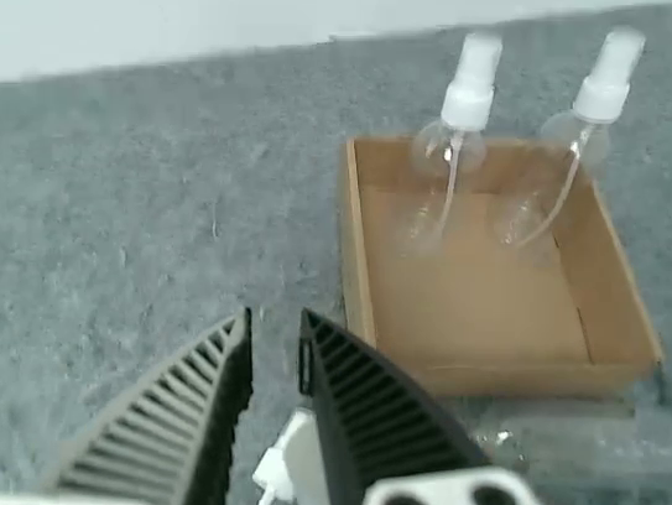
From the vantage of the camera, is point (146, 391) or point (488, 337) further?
point (488, 337)

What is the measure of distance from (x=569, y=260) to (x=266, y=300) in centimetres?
19.9

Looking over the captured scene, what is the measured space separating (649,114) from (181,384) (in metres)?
0.467

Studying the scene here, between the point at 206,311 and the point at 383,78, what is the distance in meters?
0.261

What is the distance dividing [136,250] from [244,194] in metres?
0.087

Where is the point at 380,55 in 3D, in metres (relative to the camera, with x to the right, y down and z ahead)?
(0.040, -0.176, 0.500)

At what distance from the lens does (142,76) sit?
474mm

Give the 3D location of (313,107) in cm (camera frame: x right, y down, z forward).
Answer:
(-1.9, -12.1, 46.5)

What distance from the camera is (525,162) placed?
0.376 meters

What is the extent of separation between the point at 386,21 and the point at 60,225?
355 mm

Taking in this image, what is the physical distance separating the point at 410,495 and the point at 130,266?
0.337 metres

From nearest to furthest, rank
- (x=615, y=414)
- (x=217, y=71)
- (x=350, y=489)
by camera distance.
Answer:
(x=350, y=489) → (x=615, y=414) → (x=217, y=71)

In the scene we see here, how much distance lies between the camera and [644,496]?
11.74 inches

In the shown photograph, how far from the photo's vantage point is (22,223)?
15.19 inches

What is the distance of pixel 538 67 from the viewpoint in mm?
507

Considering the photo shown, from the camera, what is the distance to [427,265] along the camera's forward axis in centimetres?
37.1

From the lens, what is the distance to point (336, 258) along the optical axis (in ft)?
1.276

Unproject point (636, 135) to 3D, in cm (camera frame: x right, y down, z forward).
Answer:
(23.2, -9.0, 44.1)

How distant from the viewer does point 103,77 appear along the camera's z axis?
46.8 centimetres

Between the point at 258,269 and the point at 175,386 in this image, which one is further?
the point at 258,269

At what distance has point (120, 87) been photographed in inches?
18.26

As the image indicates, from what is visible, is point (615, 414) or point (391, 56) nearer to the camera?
point (615, 414)

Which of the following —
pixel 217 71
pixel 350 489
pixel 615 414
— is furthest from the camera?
pixel 217 71
